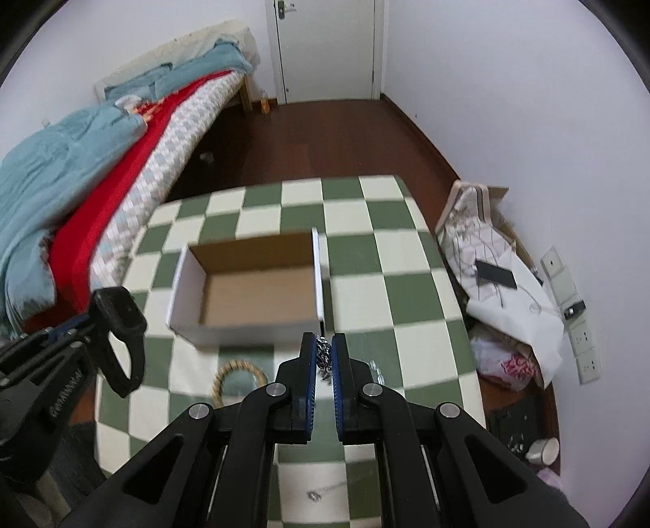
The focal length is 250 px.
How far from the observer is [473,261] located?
24.68 inches

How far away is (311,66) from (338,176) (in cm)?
130.2

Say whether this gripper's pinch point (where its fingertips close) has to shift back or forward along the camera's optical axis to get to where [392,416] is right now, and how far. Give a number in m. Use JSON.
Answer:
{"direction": "back", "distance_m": 0.070}

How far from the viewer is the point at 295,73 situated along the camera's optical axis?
157.1 cm

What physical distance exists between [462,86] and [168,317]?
133.5 centimetres

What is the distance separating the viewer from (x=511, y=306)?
0.527 metres

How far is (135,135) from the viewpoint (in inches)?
23.11

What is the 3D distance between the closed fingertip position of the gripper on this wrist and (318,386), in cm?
16.4

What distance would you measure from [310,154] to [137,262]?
1154 millimetres

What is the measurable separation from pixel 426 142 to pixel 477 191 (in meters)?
0.864

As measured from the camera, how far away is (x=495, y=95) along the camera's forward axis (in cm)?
59.7

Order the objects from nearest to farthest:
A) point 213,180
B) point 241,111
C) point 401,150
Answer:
1. point 213,180
2. point 401,150
3. point 241,111

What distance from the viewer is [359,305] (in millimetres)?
319

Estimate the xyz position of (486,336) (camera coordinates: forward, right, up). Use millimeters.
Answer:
(601, 472, -177)

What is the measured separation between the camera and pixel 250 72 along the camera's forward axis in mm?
1325

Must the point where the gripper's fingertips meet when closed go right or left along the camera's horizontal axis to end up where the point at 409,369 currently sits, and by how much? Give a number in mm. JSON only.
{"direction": "right", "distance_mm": 101}

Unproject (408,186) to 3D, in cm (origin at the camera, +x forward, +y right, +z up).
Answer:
(112.2, 41.5, 43.9)

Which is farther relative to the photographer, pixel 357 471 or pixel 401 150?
pixel 401 150

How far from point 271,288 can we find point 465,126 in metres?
1.139

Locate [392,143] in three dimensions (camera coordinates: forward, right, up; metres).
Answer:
(1.358, 0.425, 0.817)

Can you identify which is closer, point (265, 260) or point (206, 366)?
point (206, 366)

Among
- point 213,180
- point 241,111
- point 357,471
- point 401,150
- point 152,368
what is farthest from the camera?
point 241,111

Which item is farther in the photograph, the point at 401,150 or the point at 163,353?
the point at 401,150

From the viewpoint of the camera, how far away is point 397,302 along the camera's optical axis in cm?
31.9

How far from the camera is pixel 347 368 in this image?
0.275ft

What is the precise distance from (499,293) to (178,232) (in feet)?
2.568

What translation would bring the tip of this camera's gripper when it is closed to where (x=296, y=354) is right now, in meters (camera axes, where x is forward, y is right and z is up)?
(0.158, -0.033, -0.057)
